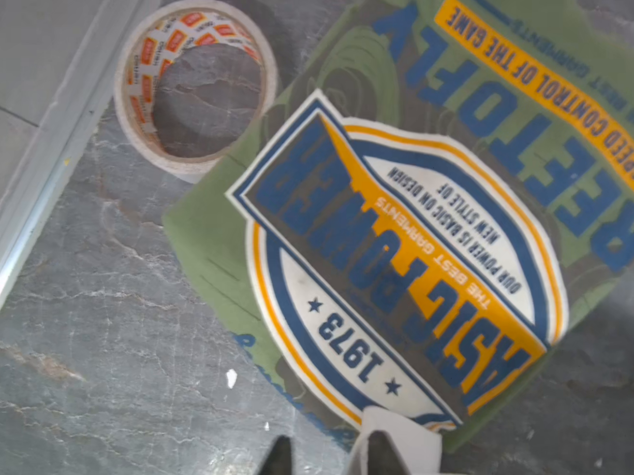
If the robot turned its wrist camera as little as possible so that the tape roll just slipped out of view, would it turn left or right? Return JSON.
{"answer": "right"}
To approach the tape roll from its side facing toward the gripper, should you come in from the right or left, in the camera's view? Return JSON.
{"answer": "right"}
